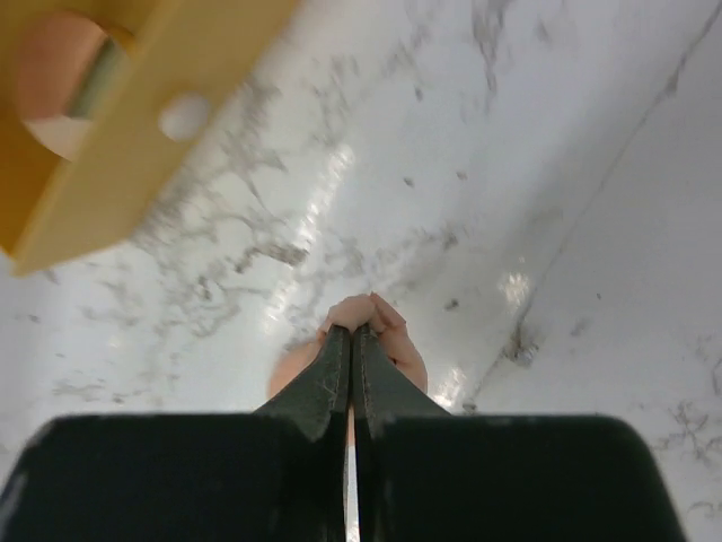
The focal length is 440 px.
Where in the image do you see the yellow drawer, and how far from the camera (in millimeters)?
(125,148), 174 millimeters

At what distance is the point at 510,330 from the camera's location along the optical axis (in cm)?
20.2

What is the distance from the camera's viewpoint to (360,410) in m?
0.081

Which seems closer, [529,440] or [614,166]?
[529,440]

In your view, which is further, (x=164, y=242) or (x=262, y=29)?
(x=164, y=242)

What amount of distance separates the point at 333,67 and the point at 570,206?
119 mm

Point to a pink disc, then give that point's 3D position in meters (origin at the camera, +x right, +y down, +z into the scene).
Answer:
(372, 315), at (0.005, 0.014, 0.147)

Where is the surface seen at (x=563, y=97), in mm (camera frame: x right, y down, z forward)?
(82, -70, 176)

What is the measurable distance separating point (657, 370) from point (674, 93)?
11.5 cm

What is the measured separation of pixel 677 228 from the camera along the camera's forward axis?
177mm

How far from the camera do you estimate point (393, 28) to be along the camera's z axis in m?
0.185

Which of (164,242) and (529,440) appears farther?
(164,242)

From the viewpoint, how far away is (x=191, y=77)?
17.2 centimetres

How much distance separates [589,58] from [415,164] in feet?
0.257

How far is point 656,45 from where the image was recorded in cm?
16.5

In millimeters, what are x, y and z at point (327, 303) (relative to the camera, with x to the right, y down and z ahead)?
(-15, 15, 221)

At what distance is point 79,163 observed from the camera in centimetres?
15.9

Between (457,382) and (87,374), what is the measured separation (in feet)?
0.728

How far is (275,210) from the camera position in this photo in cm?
21.6
